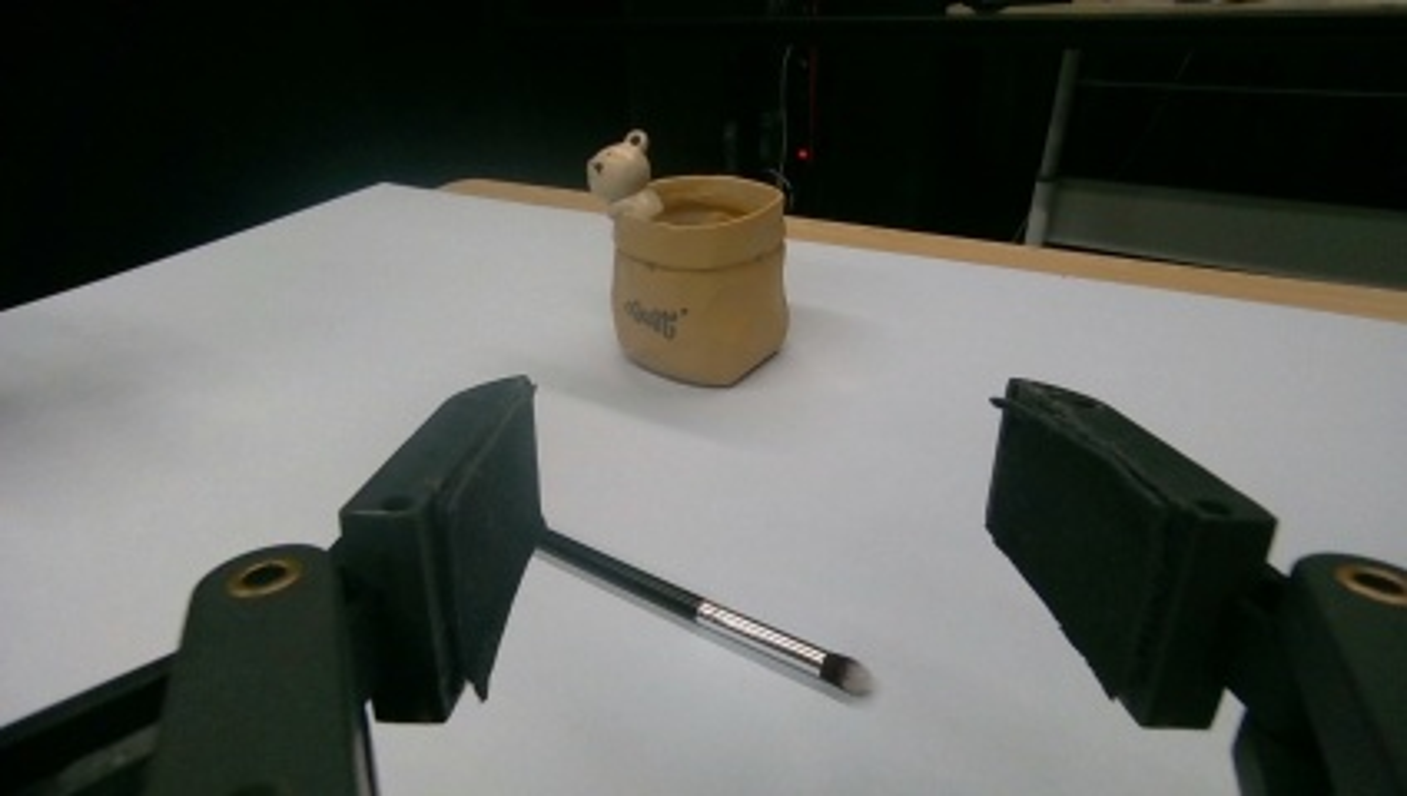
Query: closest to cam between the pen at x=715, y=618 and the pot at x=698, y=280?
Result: the pen
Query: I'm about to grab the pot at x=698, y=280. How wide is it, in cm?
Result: about 7.5 centimeters
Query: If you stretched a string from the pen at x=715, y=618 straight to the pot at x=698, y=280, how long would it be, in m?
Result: about 0.143 meters
